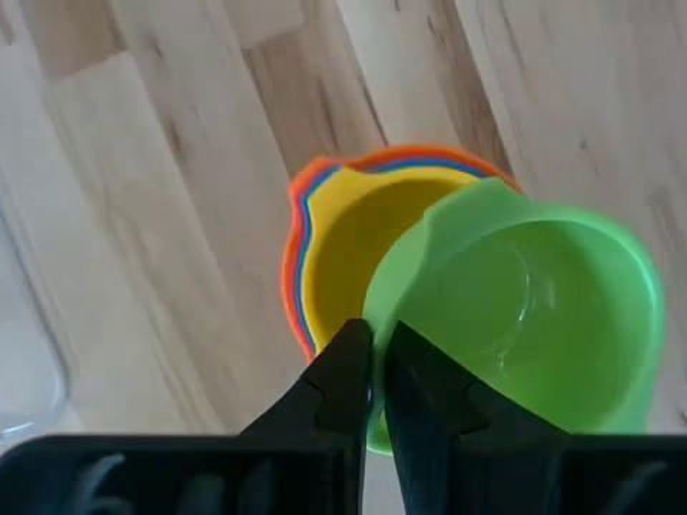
So how far away from us is pixel column 345, row 392 in this picture?
A: 11.5 cm B: 6.9 cm

B

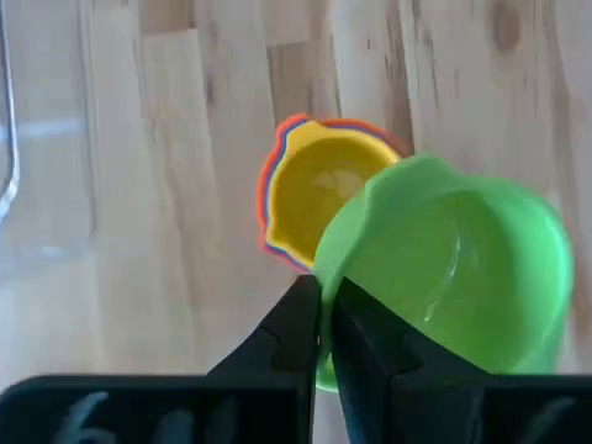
So how far away from us is pixel column 550, row 285 in this picture?
A: 8.1 cm B: 27.3 cm C: 12.2 cm D: 18.2 cm

C

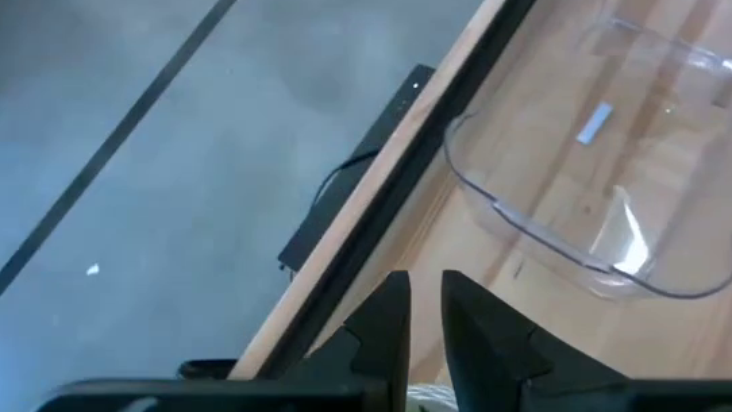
So how far away from us is pixel column 293, row 34 in this picture?
A: 250.2 cm B: 618.5 cm C: 393.4 cm D: 159.2 cm

D

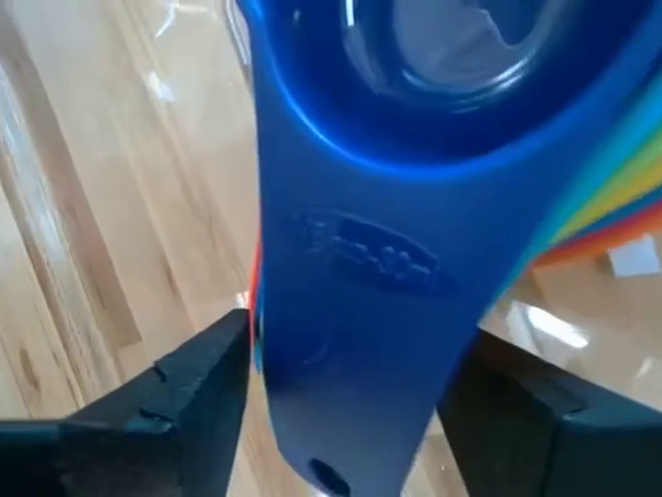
So how far away from us is pixel column 602, row 264 in this picture?
A: 5.1 cm B: 12.1 cm C: 7.9 cm D: 3.3 cm

B

